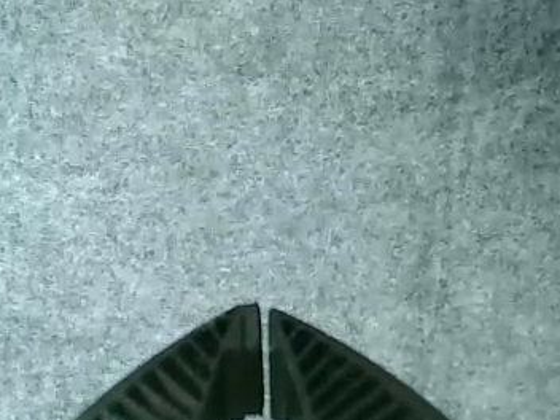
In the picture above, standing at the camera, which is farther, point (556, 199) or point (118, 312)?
point (118, 312)

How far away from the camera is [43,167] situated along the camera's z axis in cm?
25.2

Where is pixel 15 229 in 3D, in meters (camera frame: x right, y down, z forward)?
(-0.094, 0.007, 0.259)

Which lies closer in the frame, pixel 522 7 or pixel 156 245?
pixel 522 7

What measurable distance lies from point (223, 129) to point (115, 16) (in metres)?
0.051

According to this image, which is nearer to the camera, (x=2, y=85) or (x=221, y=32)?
(x=221, y=32)

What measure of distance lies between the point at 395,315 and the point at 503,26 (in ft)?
0.310

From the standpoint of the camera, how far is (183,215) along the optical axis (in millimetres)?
242

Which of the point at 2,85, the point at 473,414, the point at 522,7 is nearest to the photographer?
the point at 522,7

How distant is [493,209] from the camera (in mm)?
216

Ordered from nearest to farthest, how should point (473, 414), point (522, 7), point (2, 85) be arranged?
point (522, 7) → point (473, 414) → point (2, 85)

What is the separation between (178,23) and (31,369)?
5.41 inches

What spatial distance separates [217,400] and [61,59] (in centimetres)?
16.5

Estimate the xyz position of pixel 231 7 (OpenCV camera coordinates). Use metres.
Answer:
(-0.015, -0.064, 0.226)

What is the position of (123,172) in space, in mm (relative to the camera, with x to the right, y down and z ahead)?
(-53, -13, 245)

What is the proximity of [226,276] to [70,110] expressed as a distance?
0.252 ft

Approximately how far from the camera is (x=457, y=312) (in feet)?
0.735

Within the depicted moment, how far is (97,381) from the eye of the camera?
0.262m

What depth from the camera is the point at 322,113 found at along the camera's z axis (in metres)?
0.224

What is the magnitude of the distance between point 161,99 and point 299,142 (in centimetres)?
4.8

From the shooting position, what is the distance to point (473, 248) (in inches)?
8.65

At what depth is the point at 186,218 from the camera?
24.2 cm

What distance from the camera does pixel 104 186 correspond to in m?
0.247
